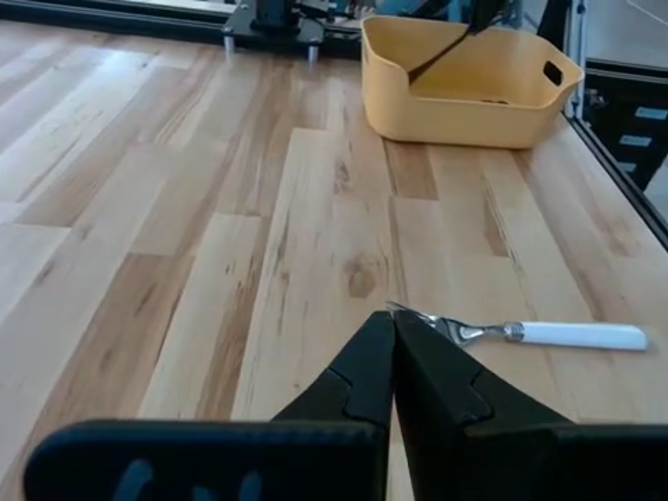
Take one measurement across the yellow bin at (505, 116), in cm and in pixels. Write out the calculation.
Physical size ≈ 19.1 cm
Edge pixels: (364, 75), (568, 96)
Apparent size = √((568 - 364)² + (96 - 75)²) = 205 px
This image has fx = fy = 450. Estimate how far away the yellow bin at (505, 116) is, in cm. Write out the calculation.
Depth = focal length × physical size / apparent size = 450 × 19.1 / 205 = 41.9 cm
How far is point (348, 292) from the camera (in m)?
0.289
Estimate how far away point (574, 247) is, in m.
0.353
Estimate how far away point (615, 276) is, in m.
0.333
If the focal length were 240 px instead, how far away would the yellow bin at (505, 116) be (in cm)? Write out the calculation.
Depth = focal length × physical size / apparent size = 240 × 19.1 / 205 = 22.4 cm
